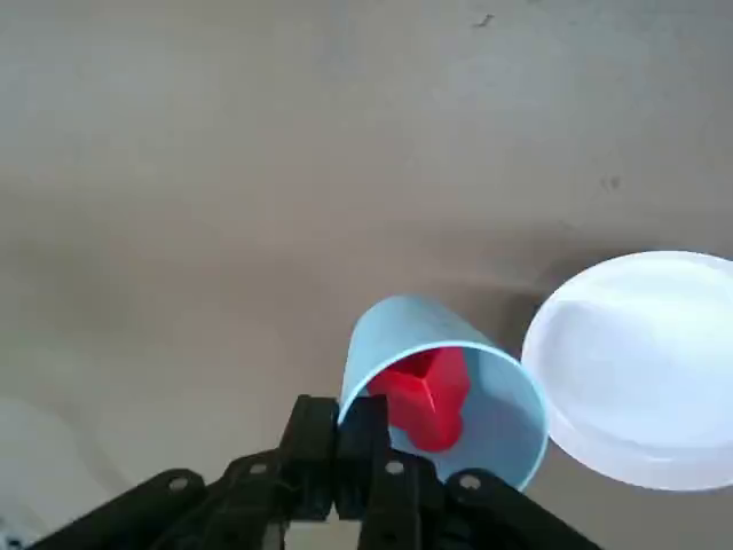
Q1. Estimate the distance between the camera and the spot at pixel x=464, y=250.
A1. 36.0 centimetres

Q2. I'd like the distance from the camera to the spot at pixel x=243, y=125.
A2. 41.0 centimetres

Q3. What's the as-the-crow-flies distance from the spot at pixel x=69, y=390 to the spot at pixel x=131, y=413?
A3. 12.5 centimetres

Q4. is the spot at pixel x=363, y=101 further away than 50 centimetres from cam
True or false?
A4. false

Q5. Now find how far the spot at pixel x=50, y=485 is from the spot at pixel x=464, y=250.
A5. 79.7 centimetres

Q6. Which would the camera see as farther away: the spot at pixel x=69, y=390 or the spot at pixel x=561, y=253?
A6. the spot at pixel x=69, y=390

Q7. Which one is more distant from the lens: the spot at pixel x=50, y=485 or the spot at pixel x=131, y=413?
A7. the spot at pixel x=50, y=485

